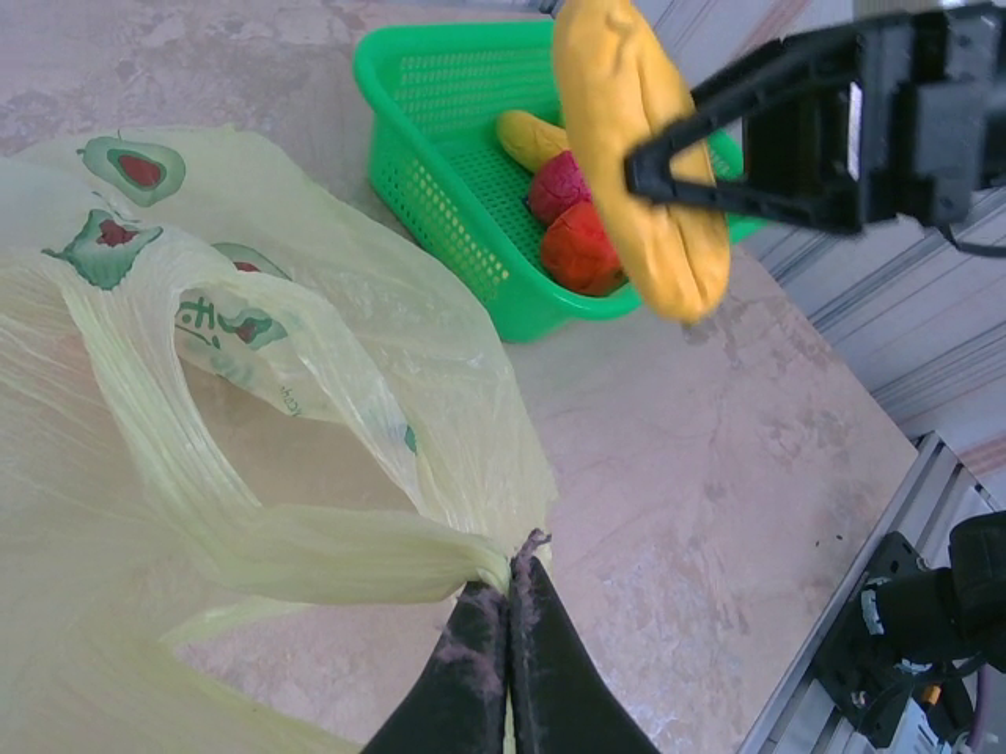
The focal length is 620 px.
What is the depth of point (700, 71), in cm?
75.6
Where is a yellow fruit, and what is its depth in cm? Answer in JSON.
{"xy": [528, 140], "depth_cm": 54.5}
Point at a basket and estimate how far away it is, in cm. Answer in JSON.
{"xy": [437, 85], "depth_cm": 48.6}
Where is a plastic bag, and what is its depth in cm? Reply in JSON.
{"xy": [110, 527], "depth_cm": 27.6}
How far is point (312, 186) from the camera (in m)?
0.365
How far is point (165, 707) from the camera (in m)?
0.256
